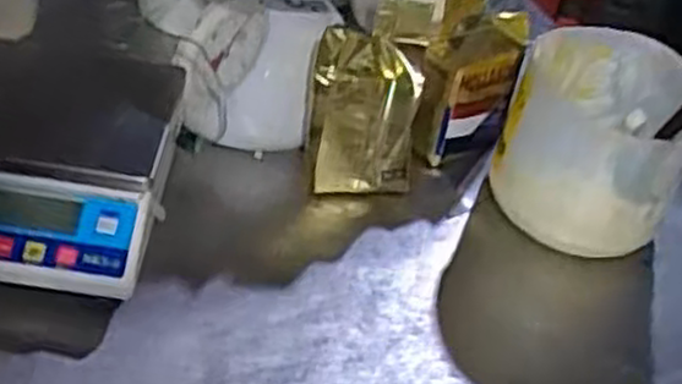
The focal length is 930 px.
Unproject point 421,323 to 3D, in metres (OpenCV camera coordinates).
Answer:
(0.065, 0.106, 0.757)

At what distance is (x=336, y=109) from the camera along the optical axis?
2.670 feet

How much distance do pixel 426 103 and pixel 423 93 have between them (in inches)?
1.25

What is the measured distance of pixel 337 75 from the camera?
2.596 feet

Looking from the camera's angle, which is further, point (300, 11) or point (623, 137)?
point (300, 11)

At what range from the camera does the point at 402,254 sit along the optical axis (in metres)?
0.796

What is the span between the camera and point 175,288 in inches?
28.28

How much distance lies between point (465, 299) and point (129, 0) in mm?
542

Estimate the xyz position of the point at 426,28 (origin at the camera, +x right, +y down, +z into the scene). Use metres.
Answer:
(0.072, -0.139, 0.796)

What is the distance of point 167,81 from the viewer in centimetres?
78.7

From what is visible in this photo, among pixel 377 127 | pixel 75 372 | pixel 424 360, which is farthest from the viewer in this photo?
pixel 377 127

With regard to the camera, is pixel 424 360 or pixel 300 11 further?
pixel 300 11

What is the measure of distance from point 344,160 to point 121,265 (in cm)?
24.3

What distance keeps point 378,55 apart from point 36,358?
373 millimetres

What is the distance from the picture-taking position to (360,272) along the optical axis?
77.2 centimetres

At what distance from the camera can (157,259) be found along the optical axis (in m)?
0.736

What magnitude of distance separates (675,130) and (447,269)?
0.210m

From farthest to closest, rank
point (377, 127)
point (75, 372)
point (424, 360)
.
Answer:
point (377, 127) > point (424, 360) > point (75, 372)

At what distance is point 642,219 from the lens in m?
0.797

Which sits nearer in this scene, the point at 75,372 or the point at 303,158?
the point at 75,372

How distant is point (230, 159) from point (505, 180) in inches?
10.07

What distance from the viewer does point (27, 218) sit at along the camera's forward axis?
2.225 feet

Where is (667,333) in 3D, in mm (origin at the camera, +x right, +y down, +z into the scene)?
(264, 115, 774)
